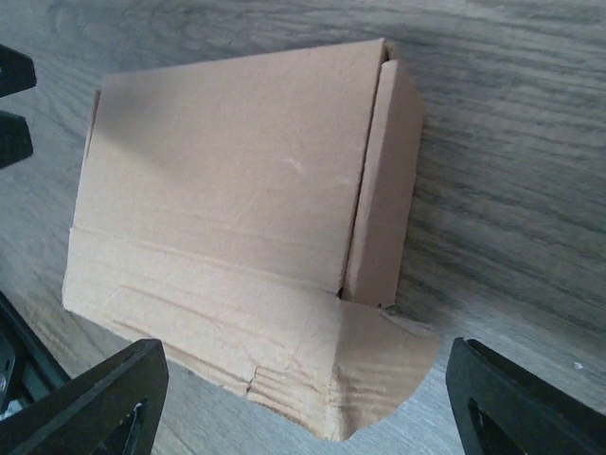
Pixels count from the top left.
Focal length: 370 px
Query: distance from camera to the box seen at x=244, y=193?
Result: That's 15.2 cm.
Query: Should the TCP slide left or right to align with the box?
Result: I'm going with left.
Query: In the eye-in-hand camera, how far vertically is the box from the gripper's approach line?
Result: Offset is 2.0 cm up.
